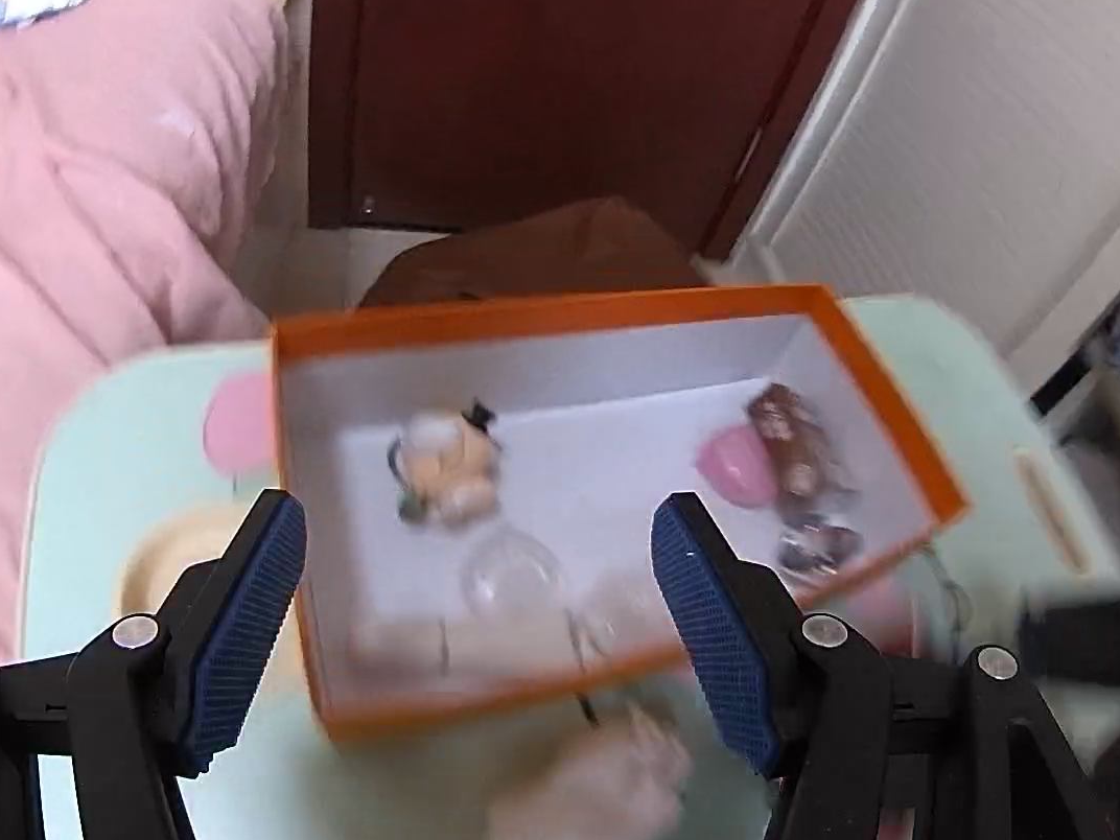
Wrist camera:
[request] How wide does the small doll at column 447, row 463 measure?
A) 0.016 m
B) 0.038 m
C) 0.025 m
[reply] B)
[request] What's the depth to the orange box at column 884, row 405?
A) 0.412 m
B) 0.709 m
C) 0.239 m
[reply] C)
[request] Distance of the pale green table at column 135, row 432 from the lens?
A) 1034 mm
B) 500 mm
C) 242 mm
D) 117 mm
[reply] C)
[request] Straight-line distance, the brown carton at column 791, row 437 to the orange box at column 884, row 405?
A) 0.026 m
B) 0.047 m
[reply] B)
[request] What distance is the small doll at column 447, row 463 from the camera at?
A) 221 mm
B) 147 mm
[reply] A)
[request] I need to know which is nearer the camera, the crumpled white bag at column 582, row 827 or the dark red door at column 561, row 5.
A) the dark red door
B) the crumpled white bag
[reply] B)
